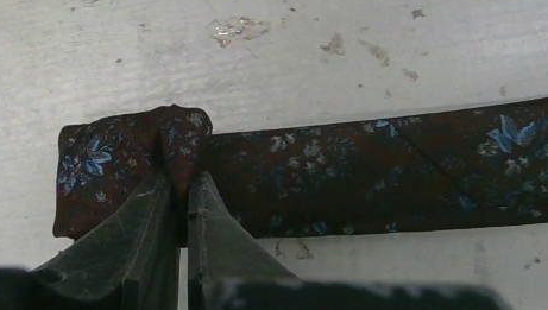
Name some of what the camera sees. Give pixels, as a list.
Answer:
- tie (436, 153)

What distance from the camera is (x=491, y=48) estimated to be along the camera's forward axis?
19.5cm

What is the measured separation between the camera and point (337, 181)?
0.18 meters

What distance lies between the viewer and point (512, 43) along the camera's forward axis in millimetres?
196

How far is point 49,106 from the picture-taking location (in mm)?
179

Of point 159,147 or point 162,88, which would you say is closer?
point 159,147

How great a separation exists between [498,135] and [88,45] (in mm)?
145

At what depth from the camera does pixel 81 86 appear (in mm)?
180

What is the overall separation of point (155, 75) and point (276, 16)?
49mm

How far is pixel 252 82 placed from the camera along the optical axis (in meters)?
0.19

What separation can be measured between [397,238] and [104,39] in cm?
12.7

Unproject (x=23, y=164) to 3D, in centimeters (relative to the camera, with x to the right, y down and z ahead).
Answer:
(-9.1, 0.4, 17.7)

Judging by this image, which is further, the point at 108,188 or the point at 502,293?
the point at 502,293

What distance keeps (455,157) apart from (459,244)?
0.110ft

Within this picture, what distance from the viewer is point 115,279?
0.07 meters

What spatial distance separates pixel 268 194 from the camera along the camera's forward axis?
0.17 m

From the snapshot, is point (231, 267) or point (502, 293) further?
point (502, 293)

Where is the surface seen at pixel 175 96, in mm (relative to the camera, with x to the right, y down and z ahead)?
(-36, -21, 183)
